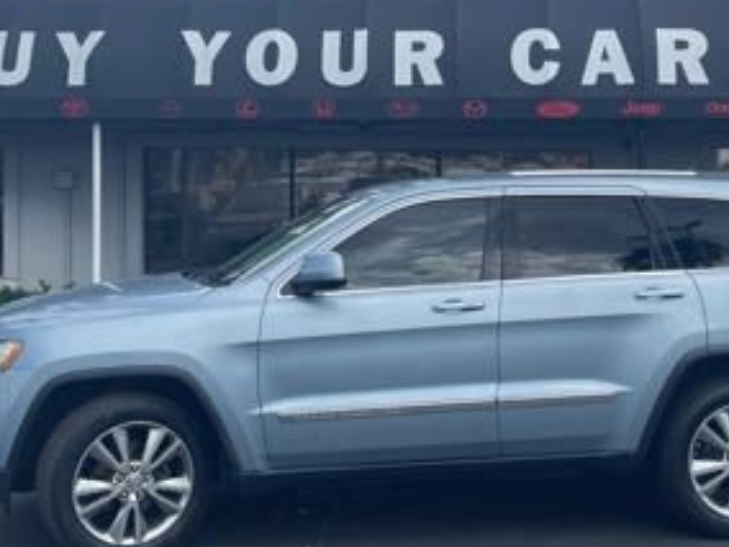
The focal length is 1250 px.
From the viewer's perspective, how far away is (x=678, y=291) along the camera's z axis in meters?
6.41

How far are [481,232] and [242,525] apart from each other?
2.01m

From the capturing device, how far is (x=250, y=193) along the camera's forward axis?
12.6 meters

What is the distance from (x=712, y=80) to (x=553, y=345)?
527cm

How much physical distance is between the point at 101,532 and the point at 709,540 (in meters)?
3.04

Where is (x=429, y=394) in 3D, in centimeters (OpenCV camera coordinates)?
(32, 59, 617)

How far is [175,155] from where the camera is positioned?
1261 cm

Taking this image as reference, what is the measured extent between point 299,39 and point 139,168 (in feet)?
8.13

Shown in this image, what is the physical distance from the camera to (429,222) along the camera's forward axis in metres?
6.46

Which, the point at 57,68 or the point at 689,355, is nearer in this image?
the point at 689,355

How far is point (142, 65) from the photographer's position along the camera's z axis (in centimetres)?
1109

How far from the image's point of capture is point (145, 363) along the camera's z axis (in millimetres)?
5998

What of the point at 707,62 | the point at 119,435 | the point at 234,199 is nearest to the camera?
the point at 119,435

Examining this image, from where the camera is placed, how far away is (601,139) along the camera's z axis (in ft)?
40.1

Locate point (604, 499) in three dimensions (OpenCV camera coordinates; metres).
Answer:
(1.37, 1.29, 7.22)

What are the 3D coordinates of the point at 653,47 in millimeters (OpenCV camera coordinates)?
(2515, -1969, 10793)

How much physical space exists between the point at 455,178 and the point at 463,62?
14.5 ft

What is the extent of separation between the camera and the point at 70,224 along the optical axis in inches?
498

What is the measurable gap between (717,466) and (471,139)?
6.39 metres

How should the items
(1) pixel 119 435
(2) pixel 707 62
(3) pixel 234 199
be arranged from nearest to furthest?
(1) pixel 119 435, (2) pixel 707 62, (3) pixel 234 199

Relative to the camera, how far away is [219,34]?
1114 cm

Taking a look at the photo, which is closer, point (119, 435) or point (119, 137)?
point (119, 435)
